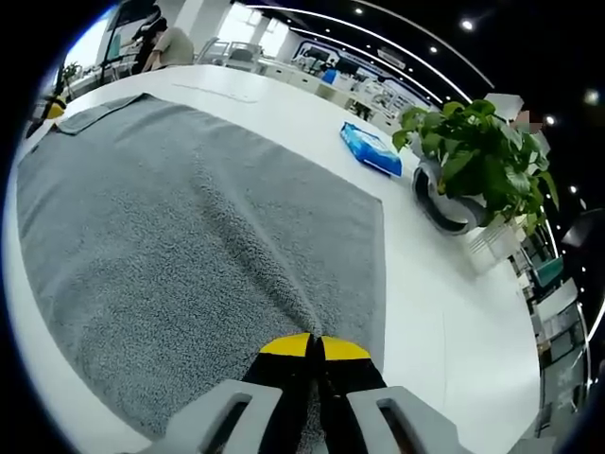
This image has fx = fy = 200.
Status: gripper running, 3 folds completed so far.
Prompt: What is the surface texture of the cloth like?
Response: Soft and fuzzy, with a raised crease

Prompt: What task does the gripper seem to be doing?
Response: It seems to be handling or folding a cloth laid out on a table.

Prompt: What is the distance between the camera and the potted plant located at (463, 161), in millimetres? Return JSON.
Response: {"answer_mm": 223}

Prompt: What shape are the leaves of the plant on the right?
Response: Broad with pointed tips

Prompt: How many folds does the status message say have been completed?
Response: The status message says 3 folds have been completed.

